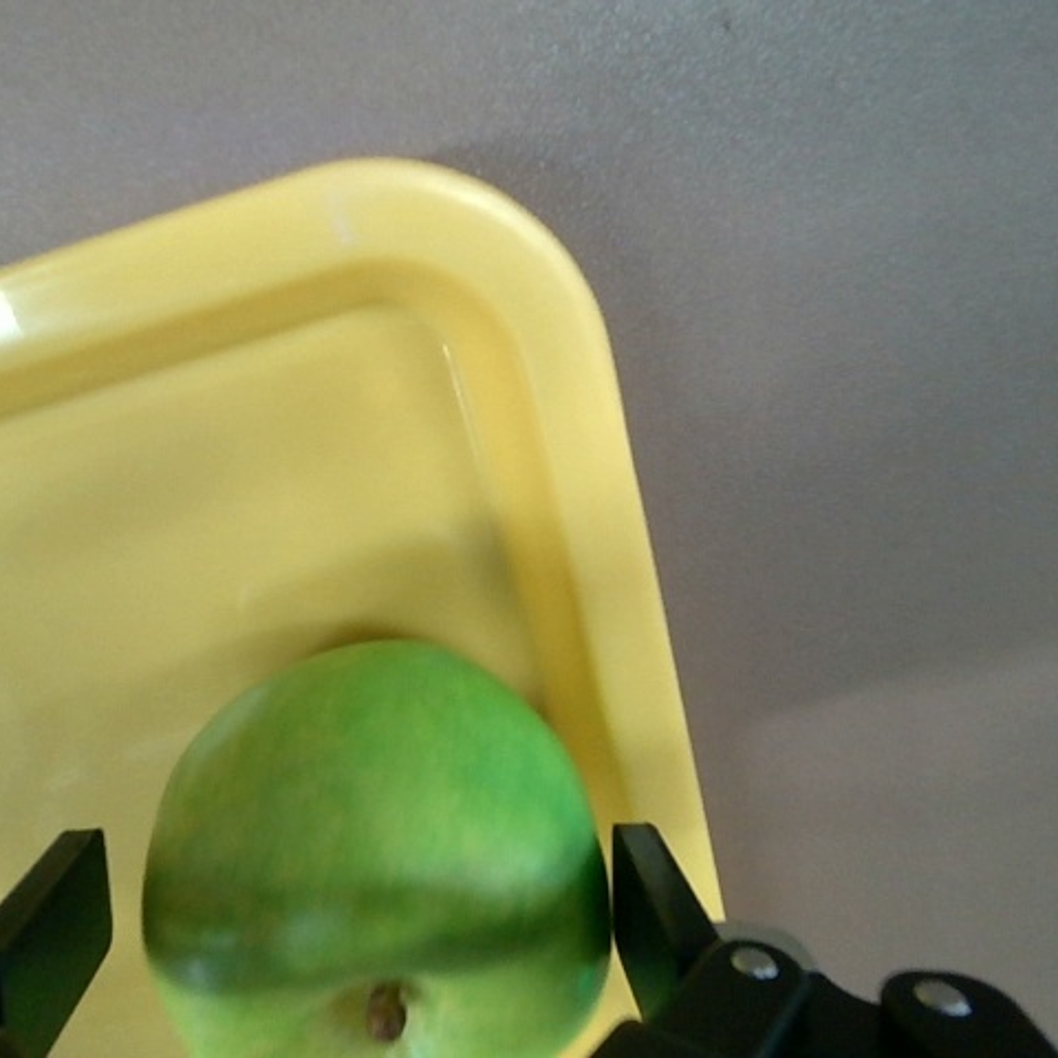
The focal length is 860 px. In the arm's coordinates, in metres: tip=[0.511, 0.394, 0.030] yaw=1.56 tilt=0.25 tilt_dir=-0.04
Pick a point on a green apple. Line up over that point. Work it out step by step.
Green apple: at (375, 880)
Spot straight below the gripper: (360, 843)
Offset right in the image ≈ 0.005 m
Offset up in the image ≈ 0.023 m (measured parallel to the ground, though from here the point appears below the landing spot)
Image right, in the arm's axes = (cos(yaw), sin(yaw)) = (cos(1.56), sin(1.56)) = (0.011, 1.000)
Image up, in the arm's axes = (-sin(yaw), cos(yaw)) = (-1.000, 0.011)
Move = offset right × image right + offset up × image up = 0.005 × (0.011, 1.000) + 0.023 × (-1.000, 0.011) = (-0.023, 0.005) m
New position = tip + move = (0.511, 0.394) + (-0.023, 0.005) = (0.488, 0.399) m
Distance to move = √((-0.023)² + 0.005²) = 0.024 m
Lined up already (within 0.02 m)? 0.024 ≥ 0.02, so no
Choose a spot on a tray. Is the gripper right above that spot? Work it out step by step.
Tray: at (42, 505)
Spot straight below the gripper: (360, 843)
Offset right in the image ≈ -0.064 m
Offset up in the image ≈ 0.059 m
Image right, in the arm's axes = (cos(yaw), sin(yaw)) = (cos(1.56), sin(1.56)) = (0.011, 1.000)
Image up, in the arm's axes = (-sin(yaw), cos(yaw)) = (-1.000, 0.011)
Move = offset right × image right + offset up × image up = -0.064 × (0.011, 1.000) + 0.059 × (-1.000, 0.011) = (-0.060, -0.063) m
New position = tip + move = (0.511, 0.394) + (-0.060, -0.063) = (0.451, 0.331) m
Distance to move = √((-0.060)² + (-0.063)²) = 0.087 m
Lined up (within 0.02 m)? 0.087 ≥ 0.02, so no
